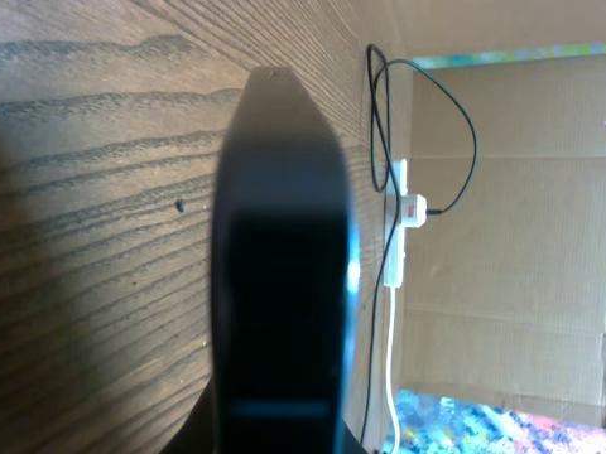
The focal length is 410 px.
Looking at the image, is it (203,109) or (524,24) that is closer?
(203,109)

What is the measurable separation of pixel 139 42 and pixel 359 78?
34.9 cm

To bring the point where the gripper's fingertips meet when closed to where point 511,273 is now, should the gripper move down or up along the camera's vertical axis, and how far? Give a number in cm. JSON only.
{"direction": "down", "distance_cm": 7.3}

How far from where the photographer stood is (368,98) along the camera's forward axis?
494mm

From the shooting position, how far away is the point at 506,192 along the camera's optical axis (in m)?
0.98

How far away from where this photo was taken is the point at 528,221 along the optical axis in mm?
972

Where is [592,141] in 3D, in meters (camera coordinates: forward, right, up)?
(0.921, 0.619, 0.183)

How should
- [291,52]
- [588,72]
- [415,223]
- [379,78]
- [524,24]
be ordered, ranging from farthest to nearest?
[588,72] > [524,24] > [415,223] > [379,78] > [291,52]

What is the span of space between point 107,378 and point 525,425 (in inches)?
44.76

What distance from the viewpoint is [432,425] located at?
1.07 metres

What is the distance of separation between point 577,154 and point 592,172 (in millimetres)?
48

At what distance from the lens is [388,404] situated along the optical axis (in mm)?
803

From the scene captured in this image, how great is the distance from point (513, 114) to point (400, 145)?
34.2 cm

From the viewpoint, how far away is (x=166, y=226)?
0.15 m

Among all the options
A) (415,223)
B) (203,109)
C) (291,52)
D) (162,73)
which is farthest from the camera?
(415,223)

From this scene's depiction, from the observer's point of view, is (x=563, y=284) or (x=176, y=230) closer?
(x=176, y=230)

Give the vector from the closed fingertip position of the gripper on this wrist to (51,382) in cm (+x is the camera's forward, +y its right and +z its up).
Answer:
(0.8, -5.9, -0.7)

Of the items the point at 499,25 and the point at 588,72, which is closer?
the point at 499,25

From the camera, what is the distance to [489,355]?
3.338ft

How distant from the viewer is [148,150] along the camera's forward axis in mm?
136

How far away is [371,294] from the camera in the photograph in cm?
57.2

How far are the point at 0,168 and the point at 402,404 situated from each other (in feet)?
3.80

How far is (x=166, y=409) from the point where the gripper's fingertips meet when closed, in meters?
0.08

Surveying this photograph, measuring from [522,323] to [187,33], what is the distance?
1.05 m

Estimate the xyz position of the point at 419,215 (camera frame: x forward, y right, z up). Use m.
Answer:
(0.643, 0.177, 0.018)

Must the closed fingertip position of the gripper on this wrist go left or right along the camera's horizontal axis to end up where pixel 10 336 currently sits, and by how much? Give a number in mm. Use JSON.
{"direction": "left", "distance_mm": 62}

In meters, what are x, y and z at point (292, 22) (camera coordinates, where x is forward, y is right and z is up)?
(0.255, -0.007, 0.128)
